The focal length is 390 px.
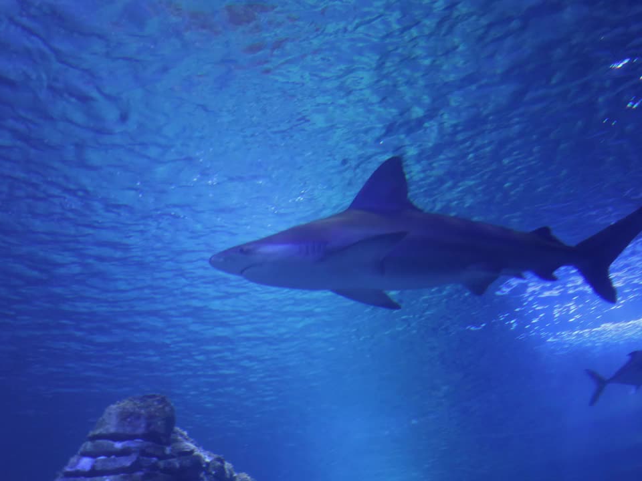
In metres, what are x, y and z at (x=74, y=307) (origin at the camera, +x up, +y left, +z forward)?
(-2.68, 9.80, 15.79)

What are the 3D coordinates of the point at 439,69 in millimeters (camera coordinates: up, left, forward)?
(3817, -2666, 8606)

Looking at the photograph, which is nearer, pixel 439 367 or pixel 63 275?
pixel 63 275

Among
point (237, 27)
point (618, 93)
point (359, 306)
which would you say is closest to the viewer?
point (237, 27)

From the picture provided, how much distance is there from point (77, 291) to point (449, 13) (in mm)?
15205

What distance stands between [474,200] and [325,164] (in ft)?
16.9

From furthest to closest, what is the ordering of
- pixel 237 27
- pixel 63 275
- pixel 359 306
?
pixel 359 306 → pixel 63 275 → pixel 237 27

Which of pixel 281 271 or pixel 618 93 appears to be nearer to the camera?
pixel 281 271

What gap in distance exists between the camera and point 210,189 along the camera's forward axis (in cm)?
1103

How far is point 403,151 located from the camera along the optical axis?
34.2 feet

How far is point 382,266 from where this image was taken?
358cm

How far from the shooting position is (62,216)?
11657 mm

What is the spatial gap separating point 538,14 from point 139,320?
1710 centimetres

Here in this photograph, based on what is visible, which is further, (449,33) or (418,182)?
(418,182)

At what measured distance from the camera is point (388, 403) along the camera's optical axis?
1163 inches

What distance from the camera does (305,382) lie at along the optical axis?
975 inches

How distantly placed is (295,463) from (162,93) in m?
44.9

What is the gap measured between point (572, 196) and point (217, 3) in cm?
1169

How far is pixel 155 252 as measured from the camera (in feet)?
43.2

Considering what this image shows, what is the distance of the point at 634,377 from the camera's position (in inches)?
504

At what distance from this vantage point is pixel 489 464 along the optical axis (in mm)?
47313

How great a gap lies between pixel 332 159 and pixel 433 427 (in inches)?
1267

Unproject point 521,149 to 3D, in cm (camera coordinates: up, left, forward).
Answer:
(252, -562, 1067)
